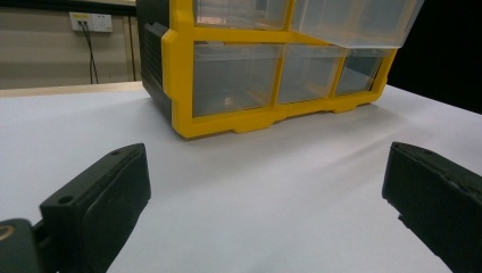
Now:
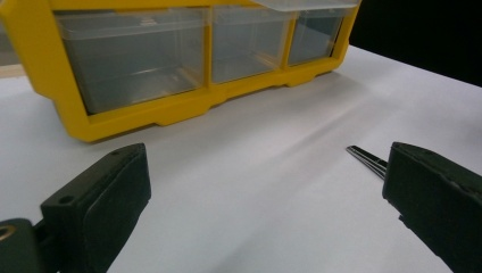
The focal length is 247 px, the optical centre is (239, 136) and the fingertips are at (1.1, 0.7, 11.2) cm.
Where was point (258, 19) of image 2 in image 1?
[319, 55]
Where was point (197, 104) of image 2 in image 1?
[265, 118]
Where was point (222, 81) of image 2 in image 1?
[283, 102]
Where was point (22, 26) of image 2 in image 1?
[176, 50]
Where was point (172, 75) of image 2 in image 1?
[244, 95]
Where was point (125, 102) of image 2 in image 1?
[214, 111]
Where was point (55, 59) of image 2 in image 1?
[186, 73]
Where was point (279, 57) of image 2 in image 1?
[328, 87]
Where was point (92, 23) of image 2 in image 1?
[211, 50]
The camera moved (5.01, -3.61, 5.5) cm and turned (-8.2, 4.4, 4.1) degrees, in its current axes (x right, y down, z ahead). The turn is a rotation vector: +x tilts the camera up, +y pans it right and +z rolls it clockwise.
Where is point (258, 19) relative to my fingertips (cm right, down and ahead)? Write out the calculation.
Same point in image 1: (319, 55)
Lens distortion: small
Corrected for the turn = (319, 55) rotated by (8.2, -4.4, -4.1) degrees = (295, 11)
Parallax in x = 295 - 258 = 37 px
Pixels from centre = 295 - 239 = 56 px
Depth = (focal length * move right - pixels from centre * move ahead) / parallax = (247 * 5.01 - 56 * 5.5) / 37 = (1237.47 - 308) / 37 = 929.47 / 37 = 25.1 cm
Right of the camera = (x - centre x) * depth / focal length = (258 - 239) * 25.1 / 247 = 1.9 cm
Down from the camera = (y - centre y) * depth / focal length = (19 - 136) * 25.1 / 247 = -11.9 cm
Offset = (right, down, depth) - fingertips = (1.9, -11.9, 25.1) - (1.1, 0.7, 11.2) = (0.8, -12.6, 13.9) cm
Between the fingers? no
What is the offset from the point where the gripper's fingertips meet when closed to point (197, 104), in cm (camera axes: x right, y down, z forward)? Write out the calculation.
Same point in image 1: (265, 118)
Lens distortion: small
Corrected for the turn = (265, 118) rotated by (8.2, -4.4, -4.1) degrees = (244, 81)
Parallax in x = 244 - 197 = 47 px
Pixels from centre = 244 - 239 = 5 px
Depth = (focal length * move right - pixels from centre * move ahead) / parallax = (247 * 5.01 - 5 * 5.5) / 47 = (1237.47 - 27.5) / 47 = 1209.97 / 47 = 25.7 cm
Right of the camera = (x - centre x) * depth / focal length = (197 - 239) * 25.7 / 247 = -4.4 cm
Down from the camera = (y - centre y) * depth / focal length = (104 - 136) * 25.7 / 247 = -3.3 cm
Offset = (right, down, depth) - fingertips = (-4.4, -3.3, 25.7) - (1.1, 0.7, 11.2) = (-5.5, -4.0, 14.5) cm
Between the fingers? no
